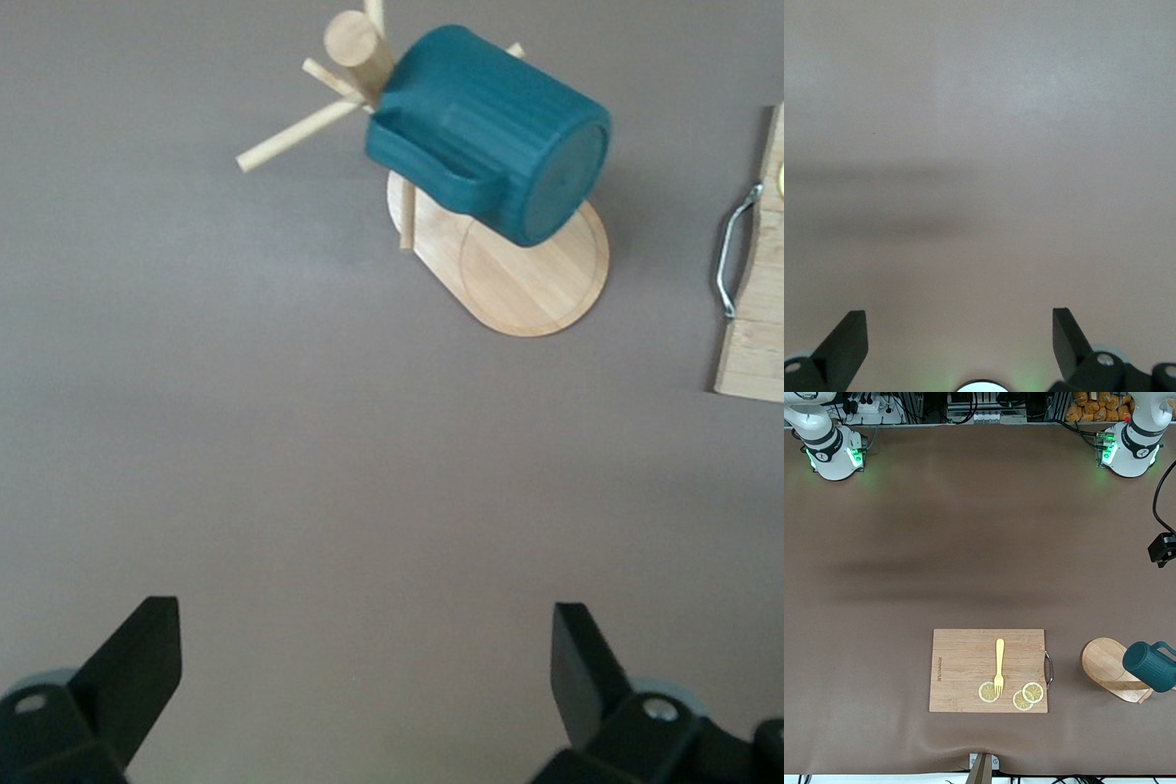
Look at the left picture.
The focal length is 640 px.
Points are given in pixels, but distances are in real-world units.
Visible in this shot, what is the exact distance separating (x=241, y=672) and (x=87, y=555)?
0.21 metres

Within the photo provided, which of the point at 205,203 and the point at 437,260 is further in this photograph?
the point at 205,203

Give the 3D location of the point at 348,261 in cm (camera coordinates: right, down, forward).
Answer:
(-4.1, -12.2, 60.0)

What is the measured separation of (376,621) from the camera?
64.5 cm

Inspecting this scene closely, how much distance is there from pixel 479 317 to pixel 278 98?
0.28 meters

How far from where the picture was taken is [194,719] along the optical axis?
0.71 meters

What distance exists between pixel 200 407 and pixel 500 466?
308mm

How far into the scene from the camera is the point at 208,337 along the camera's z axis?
638mm

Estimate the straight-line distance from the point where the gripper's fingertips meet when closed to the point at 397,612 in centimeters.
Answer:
50.2

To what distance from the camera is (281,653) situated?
67.3cm

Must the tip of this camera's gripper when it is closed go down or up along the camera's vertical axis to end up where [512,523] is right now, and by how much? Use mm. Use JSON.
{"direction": "down", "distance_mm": 62}

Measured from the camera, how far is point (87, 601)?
2.336 feet

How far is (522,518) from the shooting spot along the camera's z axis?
60.0 centimetres

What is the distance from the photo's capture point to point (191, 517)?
0.67m

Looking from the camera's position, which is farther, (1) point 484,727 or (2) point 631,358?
(1) point 484,727

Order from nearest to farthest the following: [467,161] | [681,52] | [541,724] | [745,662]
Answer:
1. [467,161]
2. [681,52]
3. [745,662]
4. [541,724]

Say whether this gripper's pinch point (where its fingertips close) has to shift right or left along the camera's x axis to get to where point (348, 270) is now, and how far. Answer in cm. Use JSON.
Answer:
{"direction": "left", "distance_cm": 3.4}

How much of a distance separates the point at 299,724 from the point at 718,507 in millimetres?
485

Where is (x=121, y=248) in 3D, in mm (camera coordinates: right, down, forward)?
(-272, -144, 644)

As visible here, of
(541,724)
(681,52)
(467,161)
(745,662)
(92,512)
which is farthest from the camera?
(92,512)

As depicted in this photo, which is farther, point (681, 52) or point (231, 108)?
point (231, 108)

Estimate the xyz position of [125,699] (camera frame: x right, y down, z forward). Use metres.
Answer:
(-0.052, 0.060, 0.123)

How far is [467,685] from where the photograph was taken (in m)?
0.64

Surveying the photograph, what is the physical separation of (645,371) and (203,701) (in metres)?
0.58

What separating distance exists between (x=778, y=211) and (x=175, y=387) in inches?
22.60

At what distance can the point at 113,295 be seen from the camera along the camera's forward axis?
65.3 centimetres

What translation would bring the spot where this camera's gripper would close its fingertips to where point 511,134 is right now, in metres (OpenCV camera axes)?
(0.060, -0.181, 0.124)
